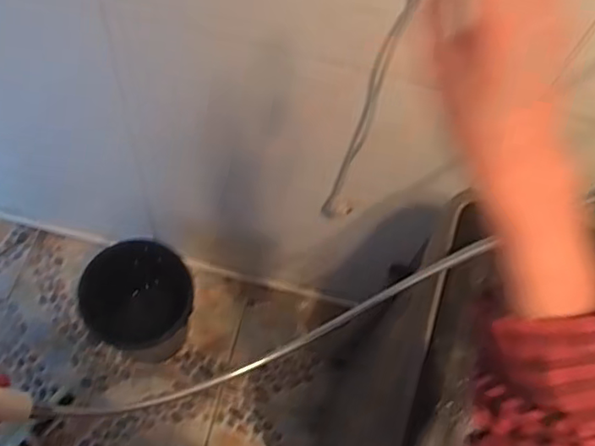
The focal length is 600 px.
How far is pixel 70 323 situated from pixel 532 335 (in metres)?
1.342

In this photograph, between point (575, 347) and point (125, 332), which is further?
point (125, 332)

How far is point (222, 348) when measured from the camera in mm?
1509

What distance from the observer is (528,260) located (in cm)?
33.1

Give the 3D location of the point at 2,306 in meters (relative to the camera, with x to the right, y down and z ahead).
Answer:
(-0.765, 0.216, 1.472)

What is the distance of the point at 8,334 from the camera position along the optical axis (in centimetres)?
143.6

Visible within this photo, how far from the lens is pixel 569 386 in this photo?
0.332m

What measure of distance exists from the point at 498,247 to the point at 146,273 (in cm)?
117.6

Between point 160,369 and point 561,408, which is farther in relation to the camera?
point 160,369

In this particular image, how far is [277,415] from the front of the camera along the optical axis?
1.405 meters

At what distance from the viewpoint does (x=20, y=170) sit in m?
1.483

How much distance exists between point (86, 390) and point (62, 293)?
0.875ft

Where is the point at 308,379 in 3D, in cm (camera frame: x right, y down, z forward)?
(2.2, 38.3, 146.3)

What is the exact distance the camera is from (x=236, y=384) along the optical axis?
1431 millimetres

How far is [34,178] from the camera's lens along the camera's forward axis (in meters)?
1.509

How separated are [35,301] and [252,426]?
0.633 m

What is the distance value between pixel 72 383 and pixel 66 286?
25.4 cm

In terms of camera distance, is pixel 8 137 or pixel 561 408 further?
pixel 8 137

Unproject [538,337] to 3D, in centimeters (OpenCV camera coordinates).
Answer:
(12.7, 6.1, 33.2)

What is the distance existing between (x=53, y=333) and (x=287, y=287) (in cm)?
60.2

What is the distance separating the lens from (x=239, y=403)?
1.411 metres
